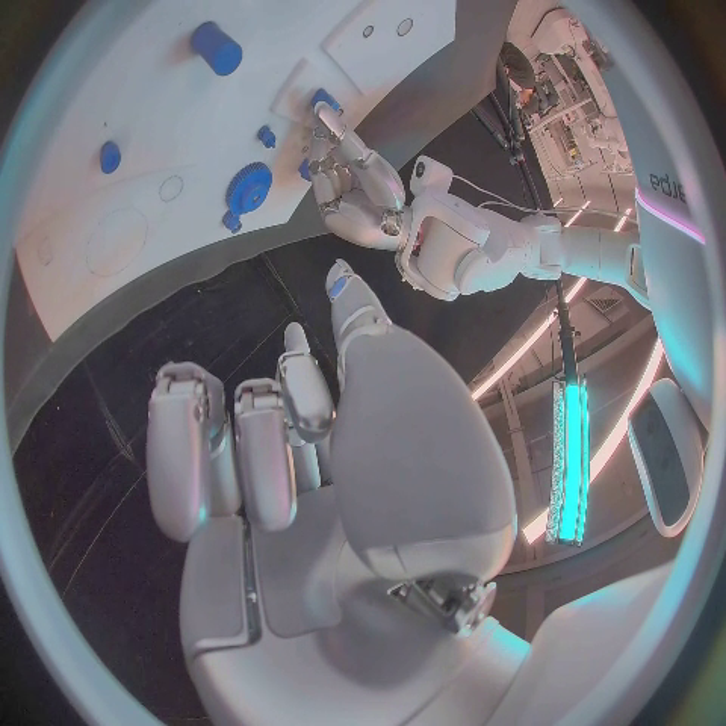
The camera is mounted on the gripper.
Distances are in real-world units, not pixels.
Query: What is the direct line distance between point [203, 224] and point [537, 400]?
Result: ~352.9 cm
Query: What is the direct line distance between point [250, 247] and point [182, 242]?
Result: ~17.4 cm
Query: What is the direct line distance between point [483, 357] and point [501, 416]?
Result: ~183.2 cm
